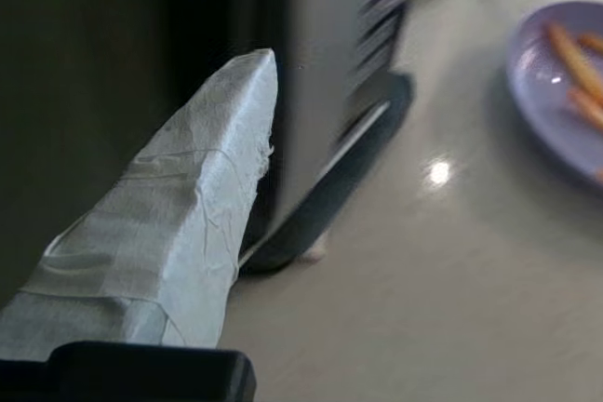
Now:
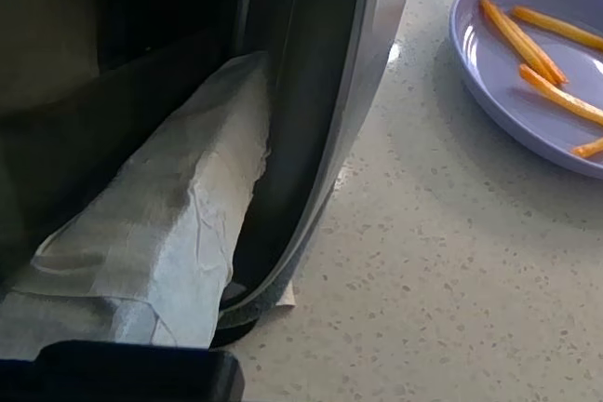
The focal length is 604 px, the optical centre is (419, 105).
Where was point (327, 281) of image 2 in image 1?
[354, 245]
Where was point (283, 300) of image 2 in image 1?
[312, 251]
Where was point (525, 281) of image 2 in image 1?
[527, 277]
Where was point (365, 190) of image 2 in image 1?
[402, 178]
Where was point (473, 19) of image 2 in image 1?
[537, 40]
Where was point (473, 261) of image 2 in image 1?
[483, 251]
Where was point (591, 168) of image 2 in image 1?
out of view
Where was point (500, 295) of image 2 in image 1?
[500, 284]
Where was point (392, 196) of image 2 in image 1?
[424, 186]
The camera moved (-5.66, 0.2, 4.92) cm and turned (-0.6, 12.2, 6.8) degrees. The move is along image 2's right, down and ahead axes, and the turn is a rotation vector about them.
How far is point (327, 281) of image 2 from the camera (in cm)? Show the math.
Same point in image 1: (354, 245)
Lens distortion: small
With the camera's turn undone = (354, 245) rotated by (0.6, -12.2, -6.8) degrees = (237, 259)
Disparity in x = 237 - 327 = -90 px
Pixels from centre = 237 - 419 = -182 px
Depth = (focal length · move right - pixels from centre · move ahead) / disparity = (604 · (-5.66) - (-182) · 4.92) / (-90) = (-3418.64 - (-895.44)) / (-90) = -2523.2 / (-90) = 28.0 cm
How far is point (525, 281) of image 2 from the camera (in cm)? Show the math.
Same point in image 1: (527, 277)
Lens distortion: small
With the camera's turn undone = (527, 277) rotated by (0.6, -12.2, -6.8) degrees = (416, 261)
Disparity in x = 416 - 525 = -109 px
Pixels from centre = 416 - 419 = -3 px
Depth = (focal length · move right - pixels from centre · move ahead) / disparity = (604 · (-5.66) - (-3) · 4.92) / (-109) = (-3418.64 - (-14.76)) / (-109) = -3403.88 / (-109) = 31.2 cm
